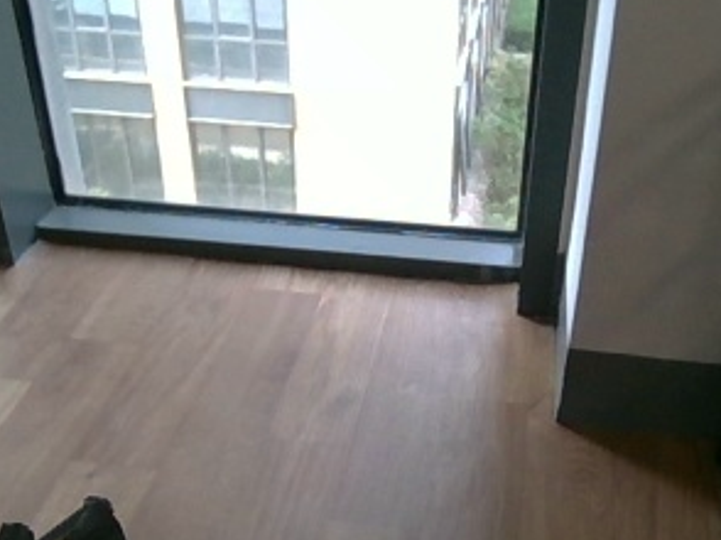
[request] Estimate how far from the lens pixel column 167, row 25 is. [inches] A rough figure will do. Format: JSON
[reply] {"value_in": 63}
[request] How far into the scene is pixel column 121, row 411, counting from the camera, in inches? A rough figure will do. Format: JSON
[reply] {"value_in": 44}
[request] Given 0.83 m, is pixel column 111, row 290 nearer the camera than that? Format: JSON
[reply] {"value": false}
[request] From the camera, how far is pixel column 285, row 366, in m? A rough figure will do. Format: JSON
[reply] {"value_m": 1.19}
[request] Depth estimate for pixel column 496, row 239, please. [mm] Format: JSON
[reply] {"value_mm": 1482}
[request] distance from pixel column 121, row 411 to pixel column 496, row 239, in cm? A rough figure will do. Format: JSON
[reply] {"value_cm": 63}
